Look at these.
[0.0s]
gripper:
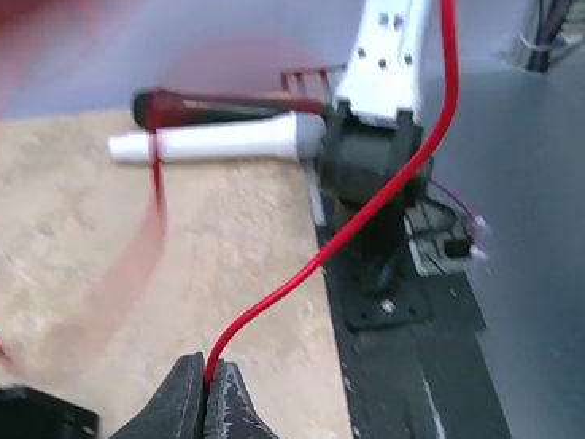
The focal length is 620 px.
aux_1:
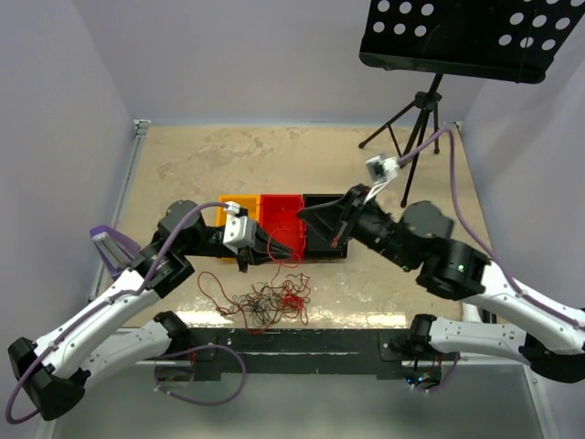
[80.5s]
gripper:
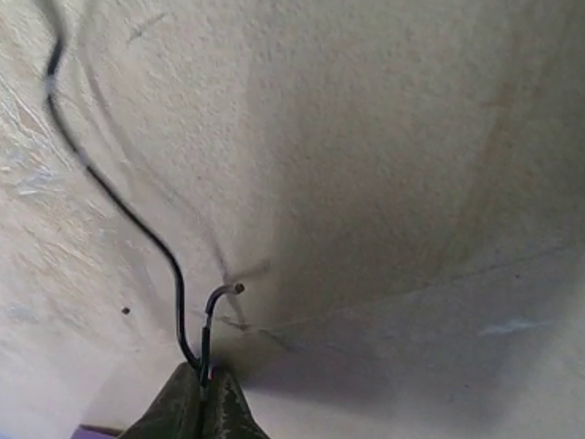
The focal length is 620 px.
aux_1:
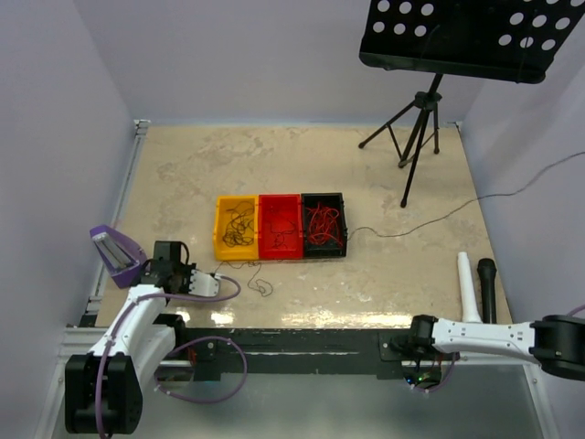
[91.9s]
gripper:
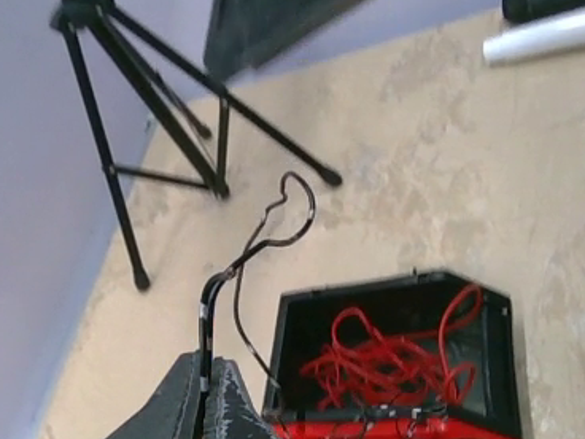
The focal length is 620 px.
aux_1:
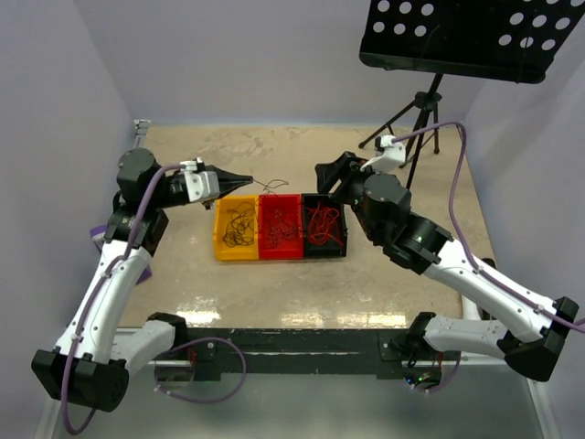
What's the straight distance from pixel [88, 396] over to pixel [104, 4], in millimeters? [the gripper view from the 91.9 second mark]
About 410 millimeters
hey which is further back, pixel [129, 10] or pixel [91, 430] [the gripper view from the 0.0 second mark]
Pixel [129, 10]
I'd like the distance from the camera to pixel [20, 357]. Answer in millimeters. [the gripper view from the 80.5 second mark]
About 200 millimeters
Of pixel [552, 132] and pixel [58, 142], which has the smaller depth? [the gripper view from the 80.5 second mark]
Pixel [552, 132]
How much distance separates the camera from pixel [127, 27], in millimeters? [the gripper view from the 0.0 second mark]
About 726 millimeters
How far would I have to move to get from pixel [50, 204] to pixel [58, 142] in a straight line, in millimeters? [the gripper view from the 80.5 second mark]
About 20 millimeters
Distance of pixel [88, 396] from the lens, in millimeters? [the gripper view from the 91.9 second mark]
About 665 millimeters
